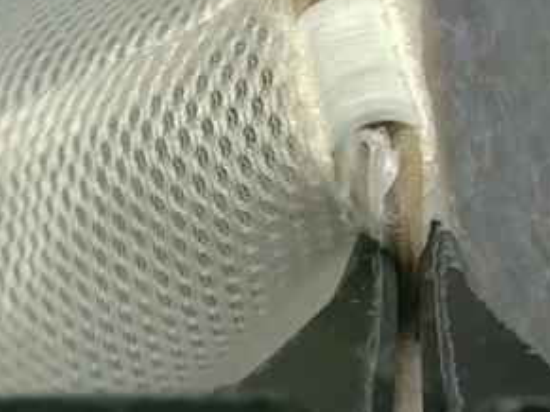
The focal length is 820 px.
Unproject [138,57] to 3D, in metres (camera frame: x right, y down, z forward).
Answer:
(-0.023, -0.026, 0.148)

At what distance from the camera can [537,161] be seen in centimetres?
46.7

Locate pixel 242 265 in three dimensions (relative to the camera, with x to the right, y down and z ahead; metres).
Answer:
(-0.005, 0.010, 0.149)

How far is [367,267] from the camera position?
0.393 ft

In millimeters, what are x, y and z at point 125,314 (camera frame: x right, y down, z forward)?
(-26, 20, 160)

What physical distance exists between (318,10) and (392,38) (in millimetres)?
13

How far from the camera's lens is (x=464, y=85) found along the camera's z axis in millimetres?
451

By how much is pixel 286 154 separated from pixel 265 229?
0.68 inches

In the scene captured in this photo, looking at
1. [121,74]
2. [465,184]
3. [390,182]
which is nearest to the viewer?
[390,182]

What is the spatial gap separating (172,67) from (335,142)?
3.6 cm

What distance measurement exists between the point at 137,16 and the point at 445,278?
3.00 inches

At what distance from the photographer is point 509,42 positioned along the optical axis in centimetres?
47.4

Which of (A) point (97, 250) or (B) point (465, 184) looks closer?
(A) point (97, 250)

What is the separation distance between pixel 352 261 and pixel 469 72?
0.354 metres

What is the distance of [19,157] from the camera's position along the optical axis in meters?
0.160

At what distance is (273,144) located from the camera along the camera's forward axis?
0.133 meters

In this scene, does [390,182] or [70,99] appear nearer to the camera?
[390,182]

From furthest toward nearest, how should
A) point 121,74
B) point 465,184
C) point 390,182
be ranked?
point 465,184, point 121,74, point 390,182

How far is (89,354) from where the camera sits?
0.166 metres

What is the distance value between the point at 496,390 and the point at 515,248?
386 mm

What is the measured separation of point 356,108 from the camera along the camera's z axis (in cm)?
12.1

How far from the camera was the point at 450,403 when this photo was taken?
0.240ft
